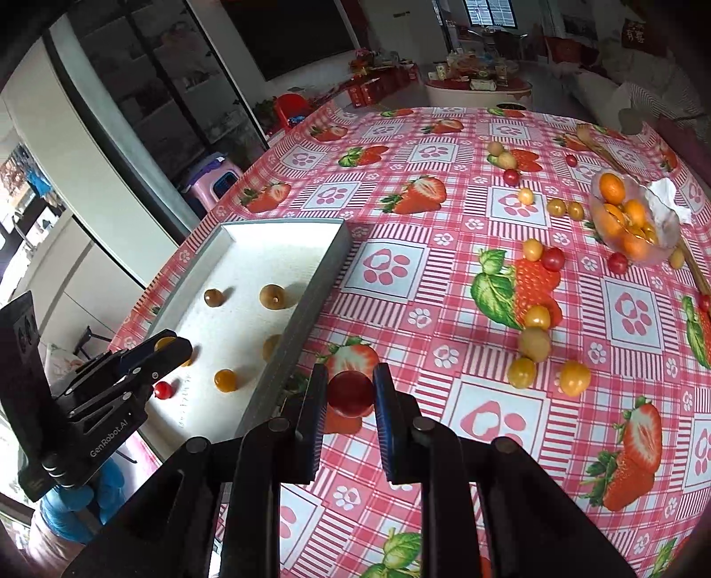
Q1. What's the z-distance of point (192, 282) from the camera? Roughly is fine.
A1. 33 cm.

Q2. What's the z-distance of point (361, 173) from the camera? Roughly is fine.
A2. 39 cm.

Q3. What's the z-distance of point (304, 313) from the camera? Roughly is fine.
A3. 23 cm.

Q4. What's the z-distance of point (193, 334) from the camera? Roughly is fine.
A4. 29 cm.

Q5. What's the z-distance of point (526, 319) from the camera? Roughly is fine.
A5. 17 cm.

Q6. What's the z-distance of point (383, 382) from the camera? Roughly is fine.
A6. 10 cm.

